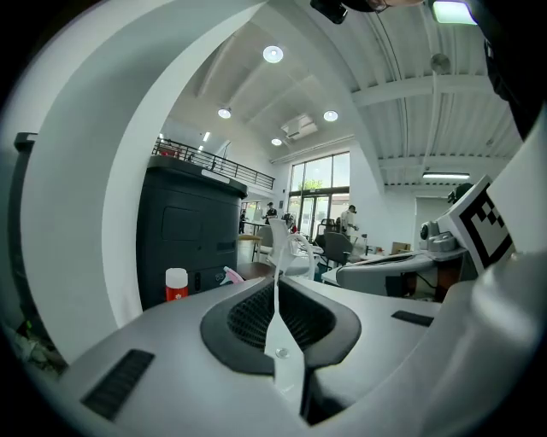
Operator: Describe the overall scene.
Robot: This is a wide fisheye view of a bright, white-walled workspace with a high ceiling, round ceiling lights and tall windows at the back. A large dark container stands on the left beside a red container with a white top, and chairs, desks and a few people are visible in the background. Gray gripper hardware fills the foreground.
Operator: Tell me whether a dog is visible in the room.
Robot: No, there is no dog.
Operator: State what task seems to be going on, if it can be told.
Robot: Unclear; possibly handling items near the dark container.
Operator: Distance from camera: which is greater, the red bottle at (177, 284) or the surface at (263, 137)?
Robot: The surface at (263, 137), it's more distant.
